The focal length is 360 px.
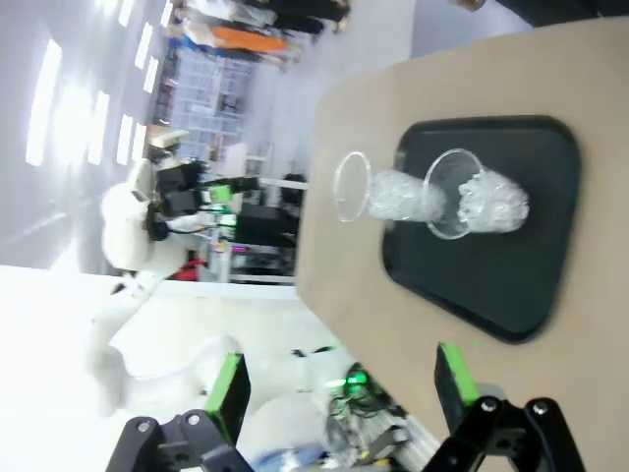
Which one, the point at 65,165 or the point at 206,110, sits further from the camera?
the point at 206,110

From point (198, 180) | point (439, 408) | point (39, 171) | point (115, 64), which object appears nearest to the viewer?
point (439, 408)

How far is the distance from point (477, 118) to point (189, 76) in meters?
5.075

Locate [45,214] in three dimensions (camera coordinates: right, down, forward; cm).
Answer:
(-235.8, -29.2, 261.2)

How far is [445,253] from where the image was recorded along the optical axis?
527 millimetres

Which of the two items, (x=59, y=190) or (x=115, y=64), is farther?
(x=115, y=64)

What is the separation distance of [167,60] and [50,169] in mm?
2680

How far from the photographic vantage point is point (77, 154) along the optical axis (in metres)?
2.975

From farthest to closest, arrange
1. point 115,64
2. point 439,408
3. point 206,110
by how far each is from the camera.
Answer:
point 206,110, point 115,64, point 439,408

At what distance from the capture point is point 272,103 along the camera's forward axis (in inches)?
187.28

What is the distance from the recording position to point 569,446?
0.066 m

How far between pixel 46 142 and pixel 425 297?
325.4 cm

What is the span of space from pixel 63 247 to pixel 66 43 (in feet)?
6.437

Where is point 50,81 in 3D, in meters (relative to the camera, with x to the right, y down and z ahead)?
(-2.211, -1.427, 2.267)

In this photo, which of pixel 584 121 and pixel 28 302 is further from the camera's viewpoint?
pixel 28 302

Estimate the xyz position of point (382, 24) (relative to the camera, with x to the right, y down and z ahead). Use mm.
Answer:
(632, -1888, 2586)

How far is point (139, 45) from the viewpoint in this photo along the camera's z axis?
143.34 inches

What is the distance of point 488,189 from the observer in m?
0.338

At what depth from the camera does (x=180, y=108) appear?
4.598 meters

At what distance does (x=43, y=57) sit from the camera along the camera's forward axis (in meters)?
2.078

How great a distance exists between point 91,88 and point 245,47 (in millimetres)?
1727

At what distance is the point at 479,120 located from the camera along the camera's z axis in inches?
17.55

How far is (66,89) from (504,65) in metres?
3.494
